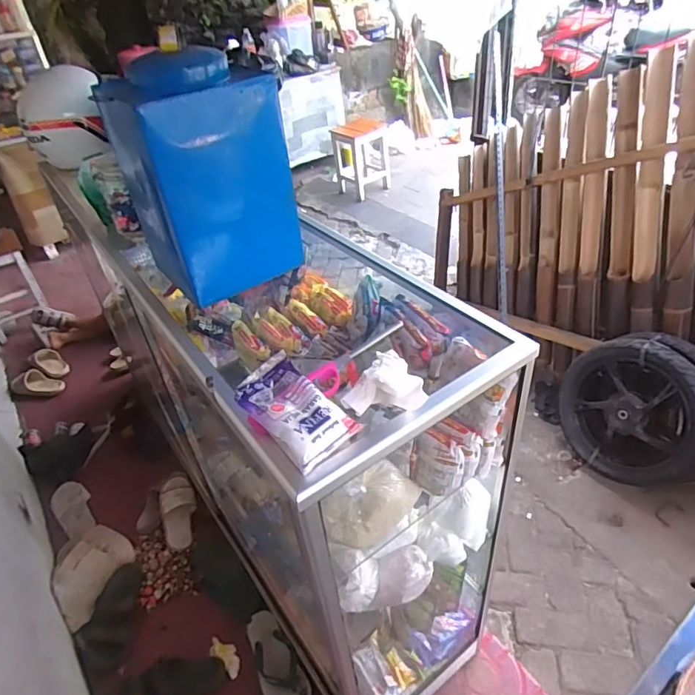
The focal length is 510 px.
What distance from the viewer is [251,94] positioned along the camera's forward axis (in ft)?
2.236

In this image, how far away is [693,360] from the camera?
1444 millimetres

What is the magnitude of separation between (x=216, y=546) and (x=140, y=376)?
67.7cm

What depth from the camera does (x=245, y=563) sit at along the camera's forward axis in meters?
1.373

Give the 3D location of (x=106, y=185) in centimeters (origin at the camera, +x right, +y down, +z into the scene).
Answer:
(-45.3, -30.5, 95.1)

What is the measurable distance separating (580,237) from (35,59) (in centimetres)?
234.7

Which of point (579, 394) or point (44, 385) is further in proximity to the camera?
point (44, 385)

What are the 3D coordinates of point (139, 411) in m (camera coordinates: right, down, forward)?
(-0.755, 0.234, 1.830)

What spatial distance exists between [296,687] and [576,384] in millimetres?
1208

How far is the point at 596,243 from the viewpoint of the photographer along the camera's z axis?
1.735 meters

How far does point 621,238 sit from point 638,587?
3.473ft

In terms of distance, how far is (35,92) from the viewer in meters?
1.185

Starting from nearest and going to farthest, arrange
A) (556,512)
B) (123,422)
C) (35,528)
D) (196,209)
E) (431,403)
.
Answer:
(431,403) < (196,209) < (35,528) < (556,512) < (123,422)

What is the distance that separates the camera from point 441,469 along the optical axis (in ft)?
2.341

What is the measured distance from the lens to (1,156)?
2307mm

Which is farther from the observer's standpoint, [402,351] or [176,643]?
[176,643]

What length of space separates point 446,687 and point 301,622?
1.197 feet

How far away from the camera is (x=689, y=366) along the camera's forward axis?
1434mm

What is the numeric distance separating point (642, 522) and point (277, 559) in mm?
1086

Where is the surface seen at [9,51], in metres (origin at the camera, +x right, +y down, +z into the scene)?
(-1.412, -1.236, 2.109)

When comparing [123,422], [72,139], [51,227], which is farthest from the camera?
[51,227]

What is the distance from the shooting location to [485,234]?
2101 millimetres
